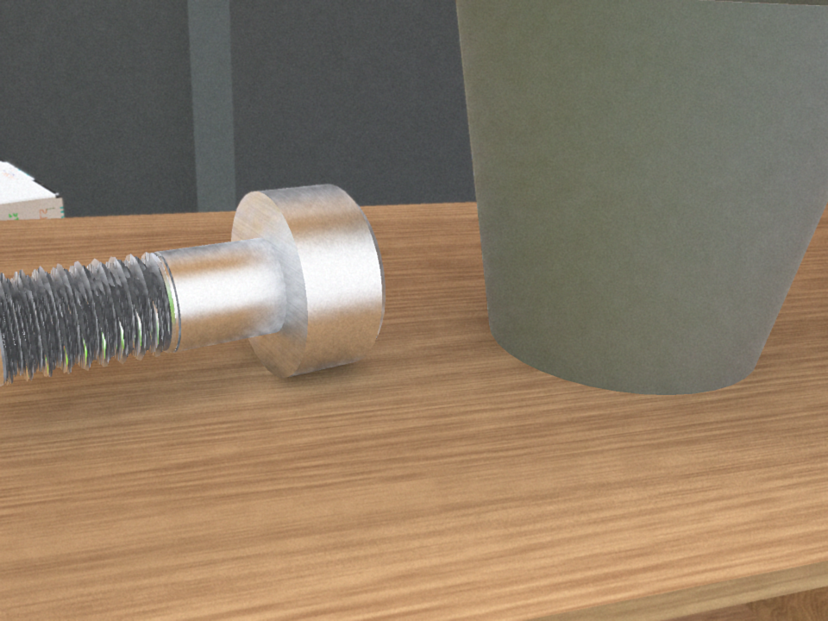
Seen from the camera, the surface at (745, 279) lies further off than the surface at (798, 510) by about 0.025 m.
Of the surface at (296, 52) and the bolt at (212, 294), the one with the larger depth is the surface at (296, 52).
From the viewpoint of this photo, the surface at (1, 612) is 0.112 m away.
